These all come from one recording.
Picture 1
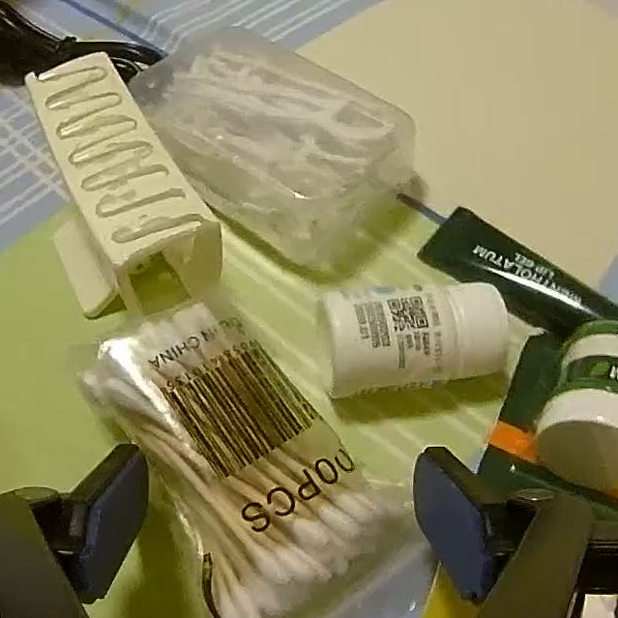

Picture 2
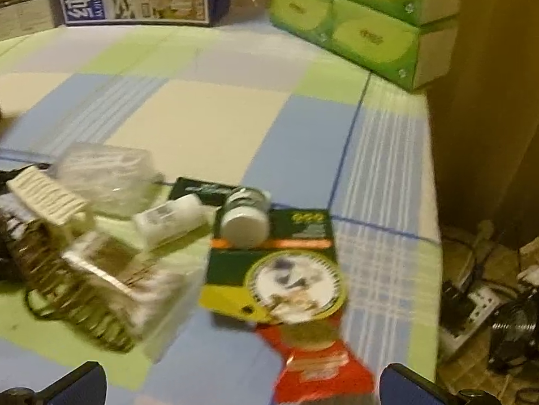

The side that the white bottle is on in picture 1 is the right.
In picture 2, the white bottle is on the left.
